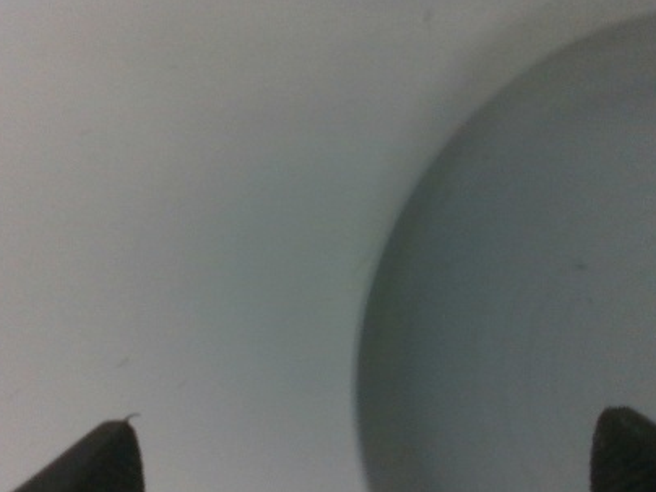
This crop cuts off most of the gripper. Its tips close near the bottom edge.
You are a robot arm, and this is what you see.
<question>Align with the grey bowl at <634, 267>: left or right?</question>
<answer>right</answer>
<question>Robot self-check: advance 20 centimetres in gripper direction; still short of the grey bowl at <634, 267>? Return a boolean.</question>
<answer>false</answer>
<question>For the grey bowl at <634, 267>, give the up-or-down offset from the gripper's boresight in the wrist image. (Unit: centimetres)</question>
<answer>up by 0.7 centimetres</answer>
